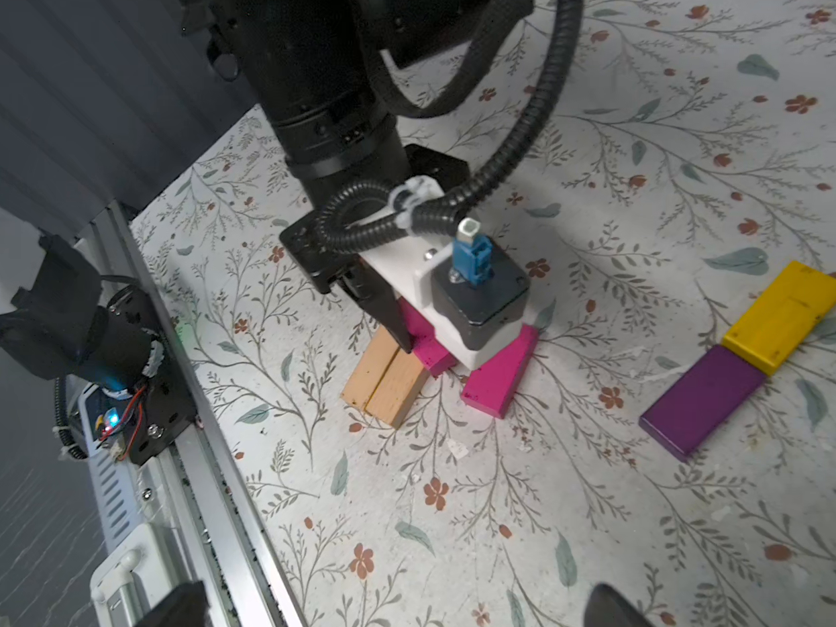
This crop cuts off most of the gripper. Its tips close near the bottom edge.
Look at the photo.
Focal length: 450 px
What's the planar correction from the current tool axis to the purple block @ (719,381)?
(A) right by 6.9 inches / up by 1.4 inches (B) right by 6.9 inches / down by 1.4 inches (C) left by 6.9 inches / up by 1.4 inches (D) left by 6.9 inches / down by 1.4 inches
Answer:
(B) right by 6.9 inches / down by 1.4 inches
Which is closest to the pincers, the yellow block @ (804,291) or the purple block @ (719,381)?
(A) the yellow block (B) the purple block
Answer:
(B) the purple block
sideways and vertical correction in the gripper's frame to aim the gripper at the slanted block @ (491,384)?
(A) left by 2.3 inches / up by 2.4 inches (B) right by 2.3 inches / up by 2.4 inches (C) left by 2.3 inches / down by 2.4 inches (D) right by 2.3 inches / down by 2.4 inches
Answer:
(D) right by 2.3 inches / down by 2.4 inches
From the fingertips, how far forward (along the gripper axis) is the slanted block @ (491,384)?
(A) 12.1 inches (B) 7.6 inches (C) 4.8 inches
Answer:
(B) 7.6 inches
